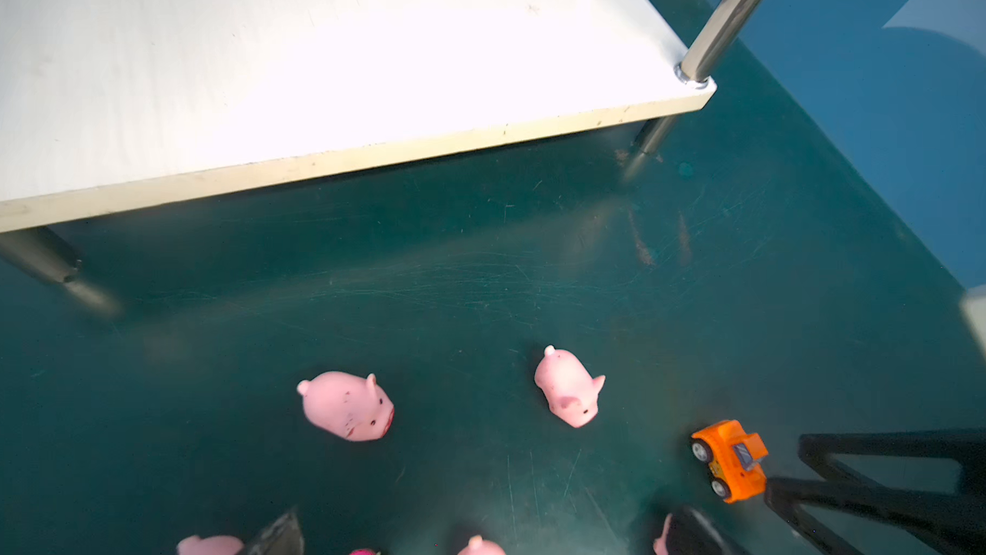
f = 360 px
**Question:** Along the camera's left-right direction, which way would the pink pig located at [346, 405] have to move to get farther from the orange car: left or right?
**Answer:** left

**Question:** If the image were rotated a full 360 degrees, which side would the orange car be on, left or right?
**Answer:** right

**Question:** If I crop the image to keep only what lies right of the gripper, will the pink pig still be in the crop?
**Answer:** no

